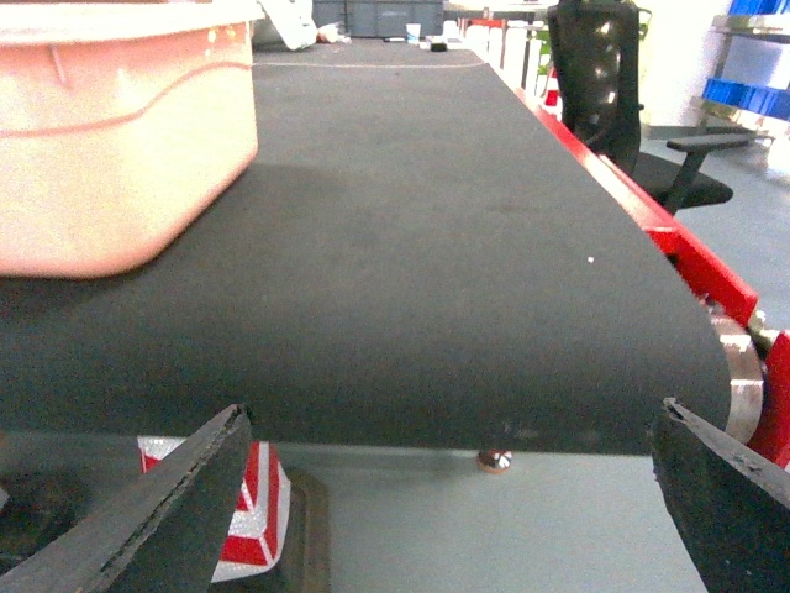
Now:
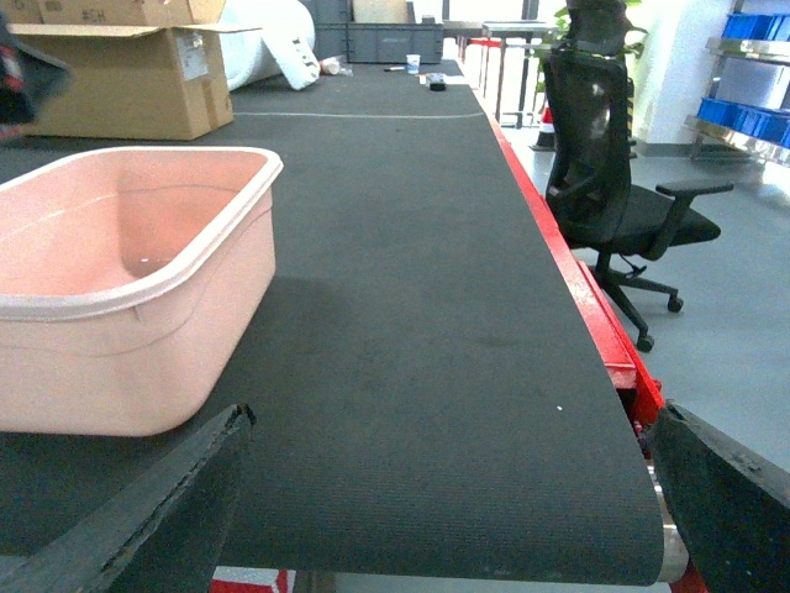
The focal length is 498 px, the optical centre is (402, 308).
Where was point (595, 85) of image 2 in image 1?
[603, 30]
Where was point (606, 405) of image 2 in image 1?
[647, 258]
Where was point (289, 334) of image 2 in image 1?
[270, 204]
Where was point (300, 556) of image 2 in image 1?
[272, 404]
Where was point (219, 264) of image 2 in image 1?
[178, 72]
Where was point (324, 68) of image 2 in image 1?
[321, 35]
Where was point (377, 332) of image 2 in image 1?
[372, 203]
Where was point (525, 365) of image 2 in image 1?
[546, 227]
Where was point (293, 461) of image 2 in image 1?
[266, 303]
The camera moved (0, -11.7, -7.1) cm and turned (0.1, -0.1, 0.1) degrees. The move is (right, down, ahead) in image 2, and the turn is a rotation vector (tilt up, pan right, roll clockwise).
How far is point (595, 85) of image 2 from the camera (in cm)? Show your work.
Same point in image 1: (603, 30)
Lens distortion: small
Corrected for the turn = (603, 30) rotated by (-0.1, 0.1, -0.1) degrees = (603, 31)
Disparity in y = 31 − 85 = -54 px
Pixels from centre = 31 − 308 = -277 px
Depth = (focal length × move down − pixels from centre × move ahead) / disparity = (498 × (-11.7) − (-277) × (-7.1)) / (-54) = (-5826.6 − 1966.7) / (-54) = -7793.3 / (-54) = 144.3 cm
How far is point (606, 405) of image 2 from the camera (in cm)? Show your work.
Same point in image 1: (647, 258)
Lens distortion: small
Corrected for the turn = (647, 258) rotated by (-0.1, 0.1, -0.1) degrees = (648, 258)
Disparity in y = 258 − 405 = -147 px
Pixels from centre = 258 − 308 = -50 px
Depth = (focal length × move down − pixels from centre × move ahead) / disparity = (498 × (-11.7) − (-50) × (-7.1)) / (-147) = (-5826.6 − 355) / (-147) = -6181.6 / (-147) = 42.1 cm
